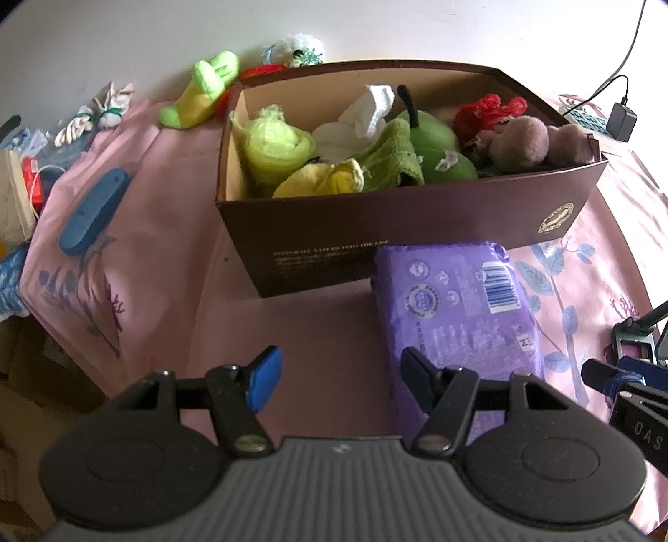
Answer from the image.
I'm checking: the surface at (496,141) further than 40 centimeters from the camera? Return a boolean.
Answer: False
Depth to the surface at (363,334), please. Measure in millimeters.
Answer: 234 millimeters
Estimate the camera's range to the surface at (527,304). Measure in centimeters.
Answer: 18.3 centimeters
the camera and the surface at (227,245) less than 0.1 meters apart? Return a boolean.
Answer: False
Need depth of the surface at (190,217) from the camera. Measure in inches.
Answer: 12.9 inches
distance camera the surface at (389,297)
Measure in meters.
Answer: 0.184 meters
